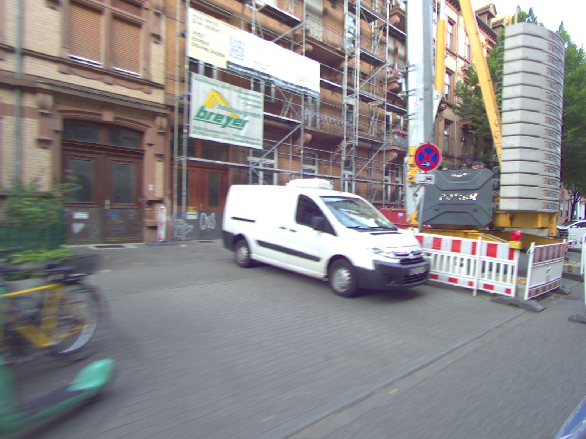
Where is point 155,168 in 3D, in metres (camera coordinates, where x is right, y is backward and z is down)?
(-4.49, -12.04, -1.60)

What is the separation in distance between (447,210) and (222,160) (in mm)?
8429

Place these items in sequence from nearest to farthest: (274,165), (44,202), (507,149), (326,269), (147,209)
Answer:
(326,269) < (507,149) < (44,202) < (147,209) < (274,165)

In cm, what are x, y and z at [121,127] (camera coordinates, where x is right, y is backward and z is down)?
(-543, -1168, -279)

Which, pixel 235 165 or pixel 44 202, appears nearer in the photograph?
pixel 44 202

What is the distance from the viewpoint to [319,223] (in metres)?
6.57

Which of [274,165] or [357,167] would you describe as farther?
[357,167]

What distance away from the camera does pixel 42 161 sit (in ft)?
33.1

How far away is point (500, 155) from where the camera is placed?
28.5 ft

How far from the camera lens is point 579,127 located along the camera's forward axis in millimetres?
19743

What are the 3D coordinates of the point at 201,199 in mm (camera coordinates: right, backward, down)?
(-3358, -13581, -728)

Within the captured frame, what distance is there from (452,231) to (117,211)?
33.3ft

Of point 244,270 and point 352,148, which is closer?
point 244,270

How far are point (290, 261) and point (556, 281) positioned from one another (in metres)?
5.34

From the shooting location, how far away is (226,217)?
9.24m

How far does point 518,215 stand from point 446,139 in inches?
753

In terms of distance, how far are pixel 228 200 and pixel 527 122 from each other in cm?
714

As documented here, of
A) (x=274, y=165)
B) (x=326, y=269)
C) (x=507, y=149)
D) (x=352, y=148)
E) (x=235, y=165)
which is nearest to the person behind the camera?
(x=326, y=269)

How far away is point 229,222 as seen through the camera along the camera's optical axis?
907 centimetres

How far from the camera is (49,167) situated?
1018cm

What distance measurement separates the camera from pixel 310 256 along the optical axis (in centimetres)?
688

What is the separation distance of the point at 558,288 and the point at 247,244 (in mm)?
6795

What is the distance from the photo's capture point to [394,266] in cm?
581
